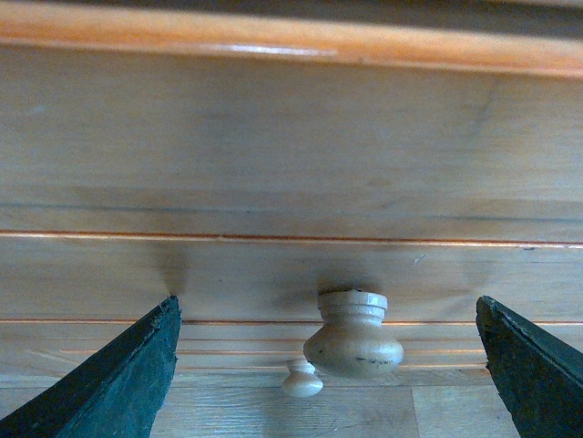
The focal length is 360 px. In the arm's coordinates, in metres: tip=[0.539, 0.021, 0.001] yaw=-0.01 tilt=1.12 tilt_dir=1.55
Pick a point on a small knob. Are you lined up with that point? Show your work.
Small knob: at (302, 383)
Spot straight below the gripper: (320, 304)
Offset right in the image ≈ 0.004 m
Offset up in the image ≈ 0.004 m
Image right, in the arm's axes = (cos(yaw), sin(yaw)) = (cos(-0.01), sin(-0.01)) = (1.000, -0.010)
Image up, in the arm's axes = (-sin(yaw), cos(yaw)) = (0.010, 1.000)
Move = offset right × image right + offset up × image up = 0.004 × (1.000, -0.010) + 0.004 × (0.010, 1.000) = (0.004, 0.004) m
Target = tip + move = (0.539, 0.021) + (0.004, 0.004) = (0.543, 0.025) m
Distance to move = √(0.004² + 0.004²) = 0.006 m
Lined up (within 0.02 m)? 0.006 < 0.02, so yes
